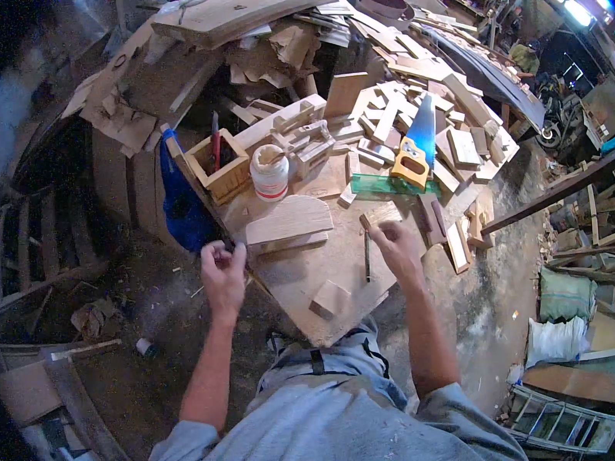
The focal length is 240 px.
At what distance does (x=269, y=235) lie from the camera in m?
0.429

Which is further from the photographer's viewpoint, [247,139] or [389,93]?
[389,93]

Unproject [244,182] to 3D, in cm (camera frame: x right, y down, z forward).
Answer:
(-15.2, -11.4, 54.1)

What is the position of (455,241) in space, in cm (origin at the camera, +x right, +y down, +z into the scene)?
(105.7, 7.6, 145.6)

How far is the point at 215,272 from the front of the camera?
36.0 cm

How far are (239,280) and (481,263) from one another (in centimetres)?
188.9

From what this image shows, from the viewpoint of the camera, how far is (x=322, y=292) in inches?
18.90

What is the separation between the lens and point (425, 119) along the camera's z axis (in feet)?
1.959

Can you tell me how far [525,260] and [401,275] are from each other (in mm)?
2239

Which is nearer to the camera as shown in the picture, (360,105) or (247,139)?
(247,139)

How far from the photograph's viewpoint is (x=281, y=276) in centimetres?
50.1

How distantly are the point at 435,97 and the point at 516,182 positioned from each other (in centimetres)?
225.5

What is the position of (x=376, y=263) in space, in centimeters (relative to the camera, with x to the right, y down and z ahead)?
(15.7, 7.4, 52.2)

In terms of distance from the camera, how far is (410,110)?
62.6 centimetres

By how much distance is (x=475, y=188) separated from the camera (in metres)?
0.610

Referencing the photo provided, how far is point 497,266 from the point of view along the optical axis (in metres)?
1.514

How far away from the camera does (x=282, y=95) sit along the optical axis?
2.778ft

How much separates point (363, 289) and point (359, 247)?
0.097 metres

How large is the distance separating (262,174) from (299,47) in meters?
0.667

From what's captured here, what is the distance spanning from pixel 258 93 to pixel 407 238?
776 mm
